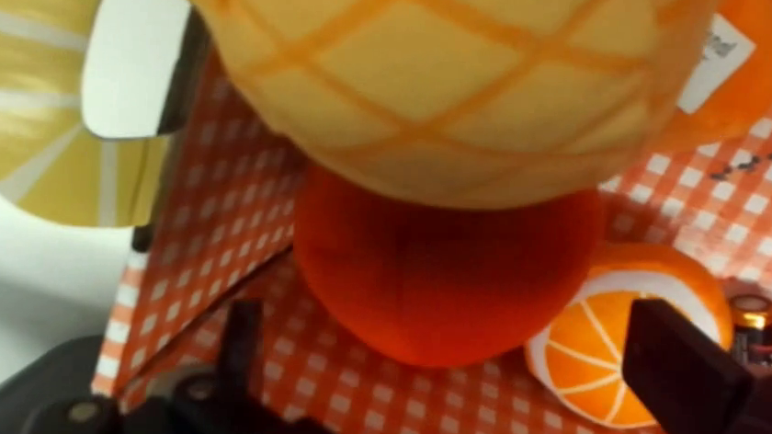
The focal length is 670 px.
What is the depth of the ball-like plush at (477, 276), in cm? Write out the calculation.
True span ~ 7.1 cm
Endpoints: (298, 262), (580, 284)
Apparent span = sqrt((580 - 298)**2 + (284 - 262)**2) = 283 px
Distance = focal length * true span / apparent span = 670 * 7.1 / 283 = 16.8 cm
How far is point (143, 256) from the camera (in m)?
0.151
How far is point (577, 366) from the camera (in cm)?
19.7
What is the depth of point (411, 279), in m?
0.159
